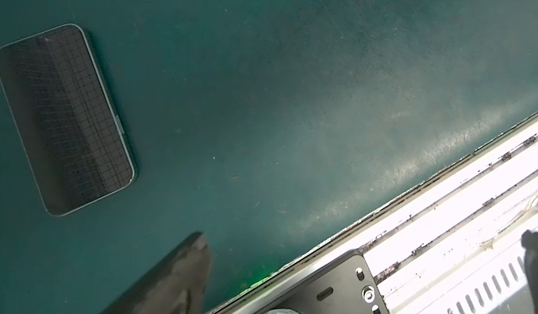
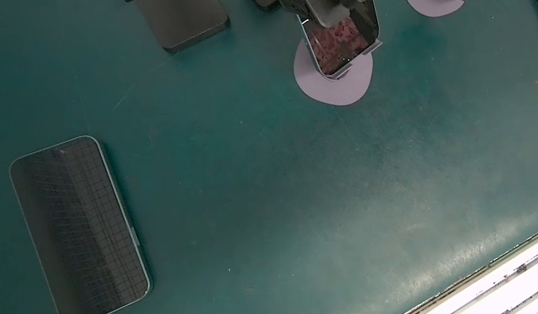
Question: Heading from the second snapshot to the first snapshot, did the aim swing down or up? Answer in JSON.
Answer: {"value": "down"}

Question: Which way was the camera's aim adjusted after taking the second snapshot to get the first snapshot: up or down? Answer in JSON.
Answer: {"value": "down"}

